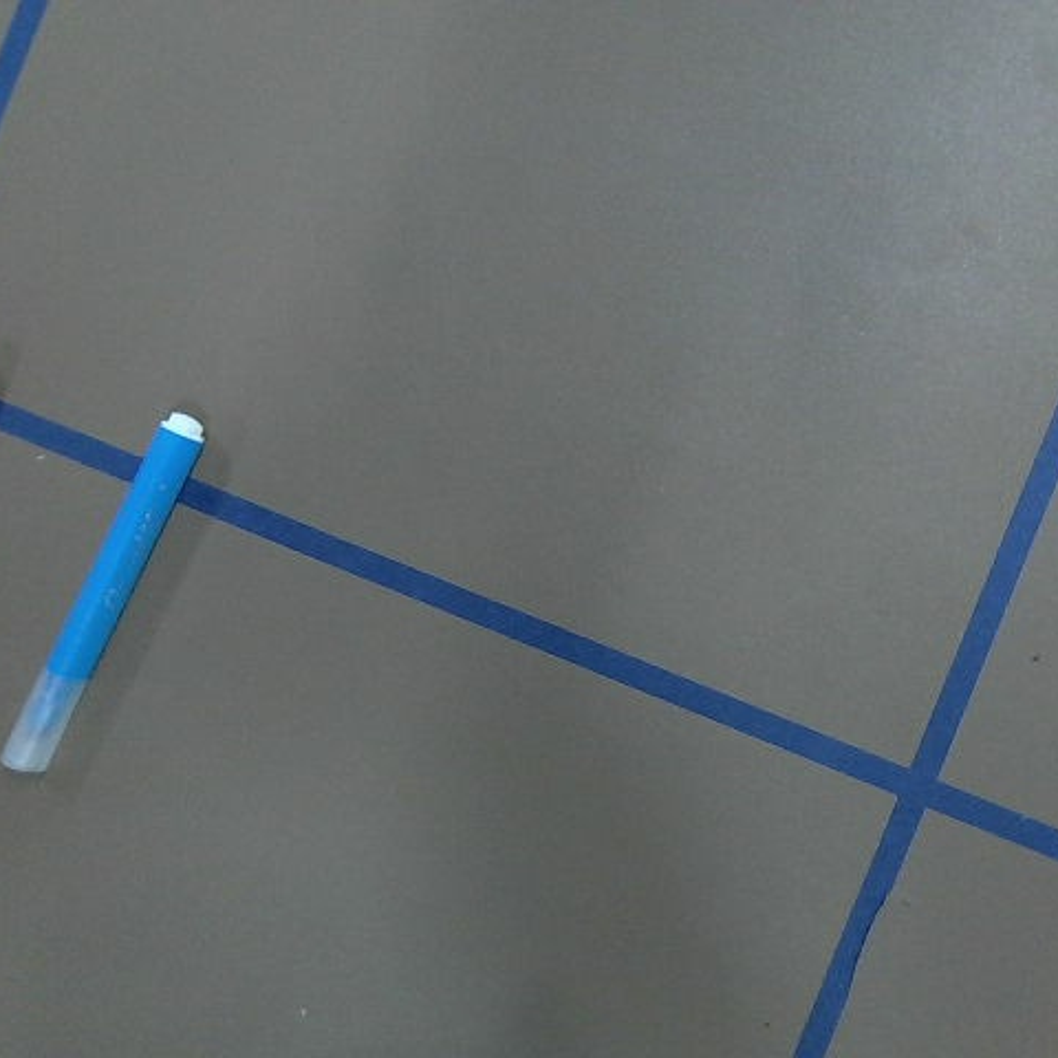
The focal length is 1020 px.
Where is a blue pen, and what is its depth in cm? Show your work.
Position in the image: (177, 446)
Edge pixels: (18, 770), (190, 417)
Span in pixels = sqrt((190 - 18)**2 + (770 - 417)**2) = 393 px
Real span ~ 13.5 cm
Depth = focal length * real span / span in pixels = 1020 * 13.5 / 393 = 35.0 cm
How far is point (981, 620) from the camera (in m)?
0.35
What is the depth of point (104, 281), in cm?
36.3
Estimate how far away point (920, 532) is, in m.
0.35
